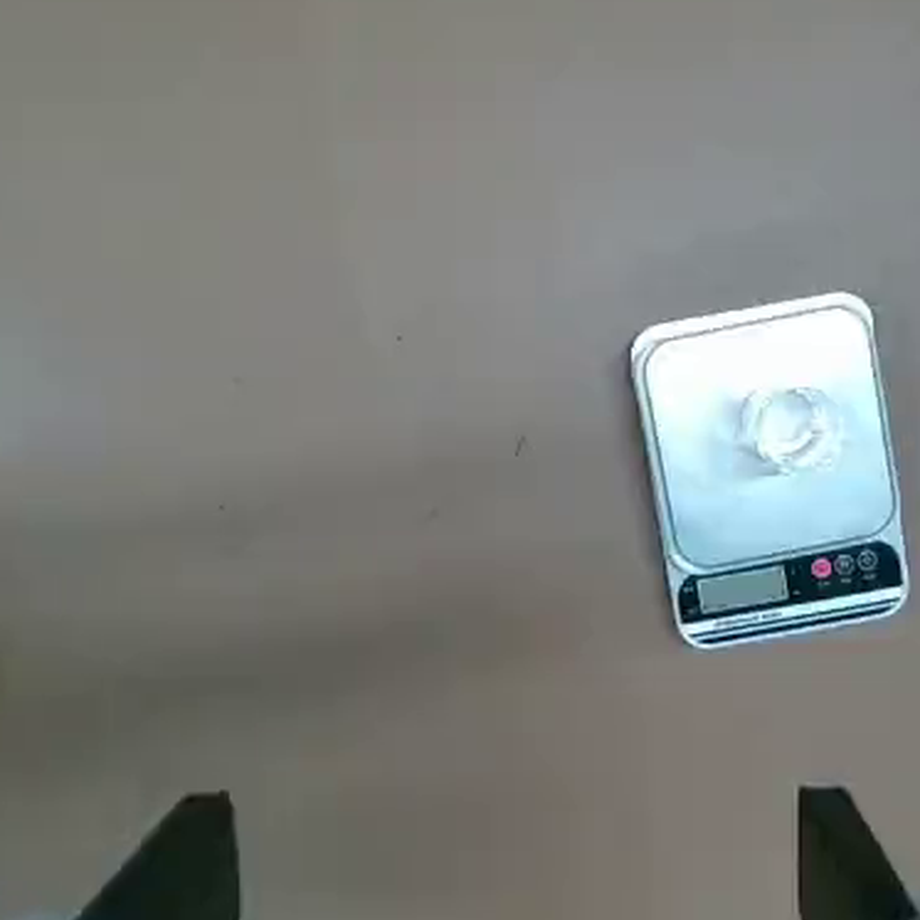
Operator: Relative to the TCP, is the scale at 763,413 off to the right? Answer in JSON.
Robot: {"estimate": true}
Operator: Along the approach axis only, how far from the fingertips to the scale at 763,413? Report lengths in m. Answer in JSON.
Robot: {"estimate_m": 0.413}
